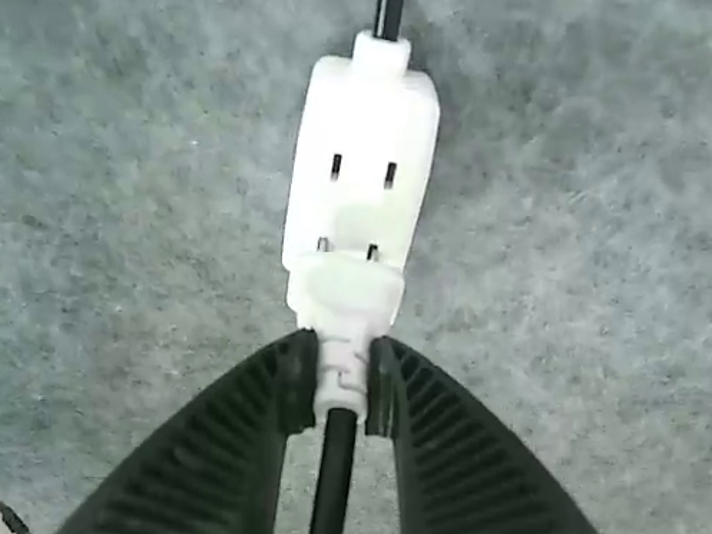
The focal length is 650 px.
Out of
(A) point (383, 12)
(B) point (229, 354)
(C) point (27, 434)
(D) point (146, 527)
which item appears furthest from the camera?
(C) point (27, 434)

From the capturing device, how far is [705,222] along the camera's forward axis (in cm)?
17.4

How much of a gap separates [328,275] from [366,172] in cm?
2.4

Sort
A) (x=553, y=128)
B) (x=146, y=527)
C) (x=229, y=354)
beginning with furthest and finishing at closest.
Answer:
(x=229, y=354)
(x=553, y=128)
(x=146, y=527)

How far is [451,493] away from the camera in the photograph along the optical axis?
91 mm

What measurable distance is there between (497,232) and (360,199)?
2.07 inches

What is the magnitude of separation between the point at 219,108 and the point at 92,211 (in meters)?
0.048

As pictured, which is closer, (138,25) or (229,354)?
(138,25)

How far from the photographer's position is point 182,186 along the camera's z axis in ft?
0.562

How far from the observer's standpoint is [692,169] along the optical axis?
164 mm

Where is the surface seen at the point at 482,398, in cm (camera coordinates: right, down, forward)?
(4.1, 4.3, 21.4)

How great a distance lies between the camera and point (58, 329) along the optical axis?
7.92 inches

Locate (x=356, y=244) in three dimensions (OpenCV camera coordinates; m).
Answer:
(0.000, -0.005, 0.145)

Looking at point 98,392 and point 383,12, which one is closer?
point 383,12

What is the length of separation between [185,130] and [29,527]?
19.1 centimetres

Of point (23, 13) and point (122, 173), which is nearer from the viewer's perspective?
point (23, 13)

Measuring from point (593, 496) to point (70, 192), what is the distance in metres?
0.206

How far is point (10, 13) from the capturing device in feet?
0.482

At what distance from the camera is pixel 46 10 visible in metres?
0.146

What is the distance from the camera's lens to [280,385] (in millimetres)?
115

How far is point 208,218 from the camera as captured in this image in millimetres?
177

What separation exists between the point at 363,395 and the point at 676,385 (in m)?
0.131

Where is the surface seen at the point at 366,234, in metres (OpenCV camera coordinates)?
(0.002, -0.007, 0.144)
